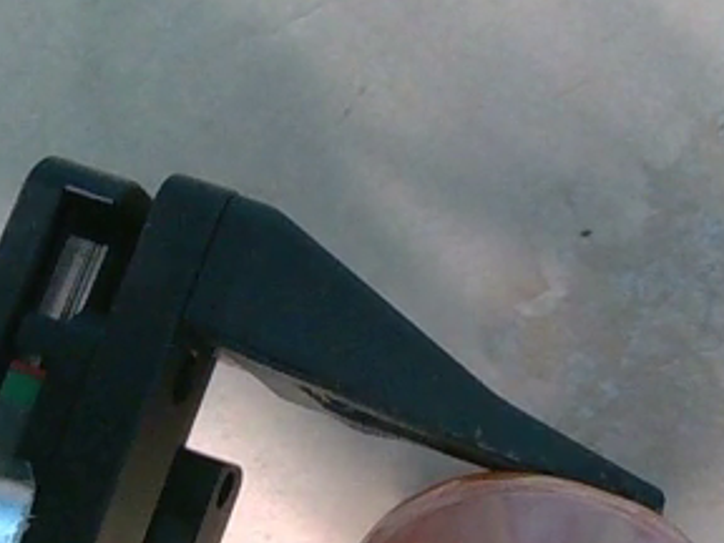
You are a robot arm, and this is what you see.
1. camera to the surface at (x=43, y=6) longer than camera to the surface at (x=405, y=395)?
Yep.
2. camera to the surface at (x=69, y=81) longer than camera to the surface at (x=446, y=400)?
Yep.
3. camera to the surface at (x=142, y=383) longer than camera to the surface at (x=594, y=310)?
Nope.
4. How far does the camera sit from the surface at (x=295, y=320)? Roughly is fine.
14 cm.
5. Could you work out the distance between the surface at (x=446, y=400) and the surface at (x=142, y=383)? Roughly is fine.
4 cm.
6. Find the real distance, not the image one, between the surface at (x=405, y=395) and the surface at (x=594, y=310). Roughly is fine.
16 cm.
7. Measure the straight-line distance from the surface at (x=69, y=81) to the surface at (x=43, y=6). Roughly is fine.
3 cm.
